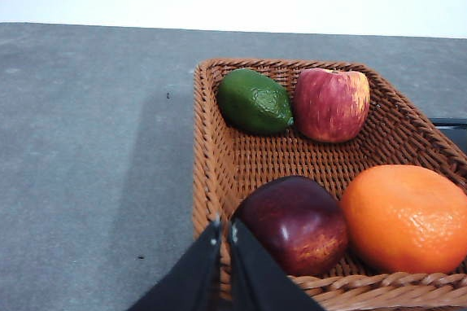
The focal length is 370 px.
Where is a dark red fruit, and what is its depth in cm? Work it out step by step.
Location: (295, 223)
Edges: (260, 186), (337, 261)
Apparent size = √((337 - 260)² + (261 - 186)²) = 107 px
Actual size ≈ 5.9 cm
Depth = focal length · actual size / apparent size = 370 · 5.9 / 107 = 20.4 cm
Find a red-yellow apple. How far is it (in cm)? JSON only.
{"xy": [332, 102], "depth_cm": 33.0}
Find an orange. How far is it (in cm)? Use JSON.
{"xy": [408, 217], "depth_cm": 20.8}
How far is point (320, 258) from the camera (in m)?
0.199
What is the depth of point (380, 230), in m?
0.213
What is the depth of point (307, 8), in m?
0.691
